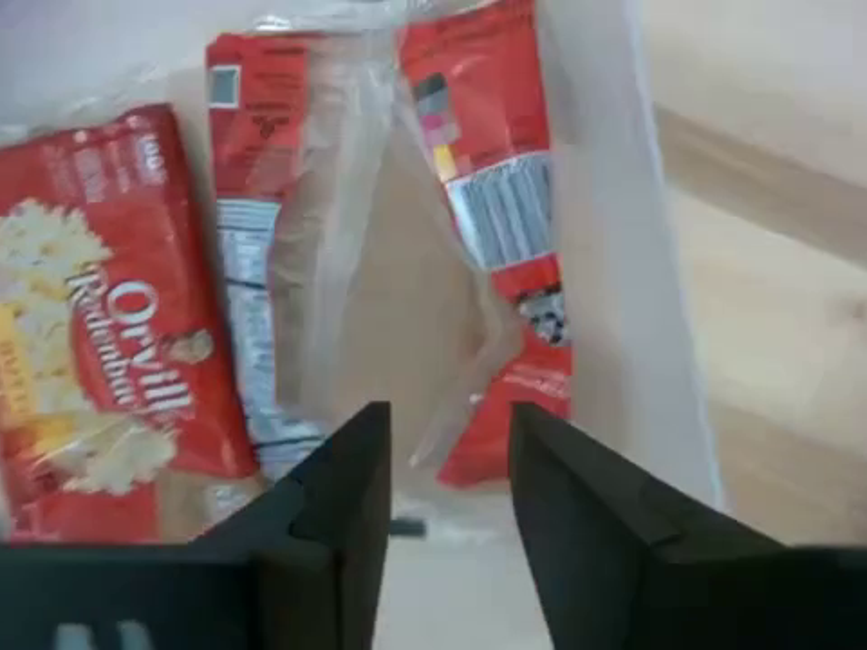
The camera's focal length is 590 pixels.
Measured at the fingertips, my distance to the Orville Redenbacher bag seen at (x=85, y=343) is 6.1 in.
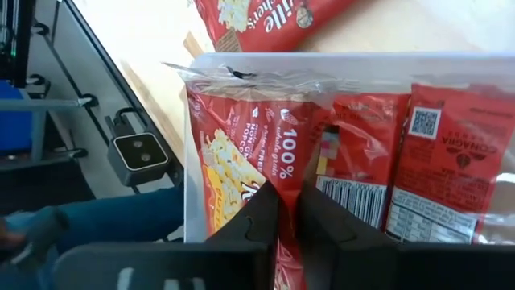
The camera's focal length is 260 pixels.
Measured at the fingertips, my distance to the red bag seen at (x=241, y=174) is 0.8 in.
